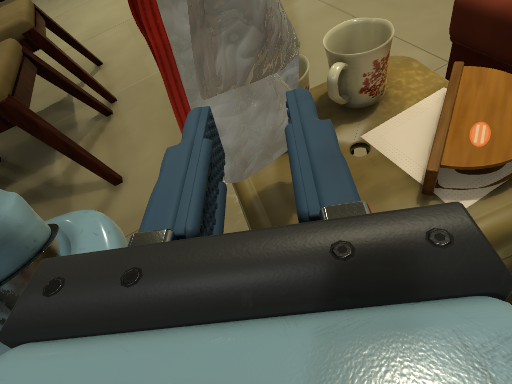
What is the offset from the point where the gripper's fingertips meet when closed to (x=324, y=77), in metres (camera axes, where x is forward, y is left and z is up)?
(1.145, -0.277, 0.430)

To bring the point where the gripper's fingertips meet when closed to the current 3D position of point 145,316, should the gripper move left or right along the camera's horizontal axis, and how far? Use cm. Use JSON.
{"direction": "left", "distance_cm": 1.9}

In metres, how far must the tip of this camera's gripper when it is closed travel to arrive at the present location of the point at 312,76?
1.27

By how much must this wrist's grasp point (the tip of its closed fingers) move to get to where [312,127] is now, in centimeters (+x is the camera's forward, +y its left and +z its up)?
(-3.8, -2.1, -0.9)

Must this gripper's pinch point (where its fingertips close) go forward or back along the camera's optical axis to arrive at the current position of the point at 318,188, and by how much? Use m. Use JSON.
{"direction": "back", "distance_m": 0.061}

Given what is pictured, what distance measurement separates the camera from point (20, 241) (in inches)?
16.78

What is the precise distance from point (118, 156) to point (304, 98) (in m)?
1.36

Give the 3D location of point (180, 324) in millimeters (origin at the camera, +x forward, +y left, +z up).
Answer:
(59, 14, -24)

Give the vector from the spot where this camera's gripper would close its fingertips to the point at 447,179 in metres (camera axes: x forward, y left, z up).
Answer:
(0.217, -0.220, -0.017)

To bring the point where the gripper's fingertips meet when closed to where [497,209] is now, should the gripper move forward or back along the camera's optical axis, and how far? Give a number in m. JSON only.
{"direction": "forward", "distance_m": 0.188}

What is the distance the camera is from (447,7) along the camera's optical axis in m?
1.36

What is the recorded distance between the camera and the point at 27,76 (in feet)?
3.83

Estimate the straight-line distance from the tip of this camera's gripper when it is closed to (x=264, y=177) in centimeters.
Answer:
30.4

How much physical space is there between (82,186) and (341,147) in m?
1.17

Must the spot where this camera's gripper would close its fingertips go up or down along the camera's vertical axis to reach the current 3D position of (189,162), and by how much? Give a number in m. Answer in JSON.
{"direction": "down", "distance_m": 0.021}

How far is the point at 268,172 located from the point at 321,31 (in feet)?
4.34

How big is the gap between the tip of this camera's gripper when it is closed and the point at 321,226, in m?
0.09

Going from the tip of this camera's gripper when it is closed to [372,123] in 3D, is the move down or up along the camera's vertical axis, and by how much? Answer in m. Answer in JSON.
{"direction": "up", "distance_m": 0.067}

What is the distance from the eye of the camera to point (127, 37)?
2158 millimetres

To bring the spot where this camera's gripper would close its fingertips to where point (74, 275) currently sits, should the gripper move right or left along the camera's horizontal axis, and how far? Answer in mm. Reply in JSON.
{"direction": "left", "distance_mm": 38}
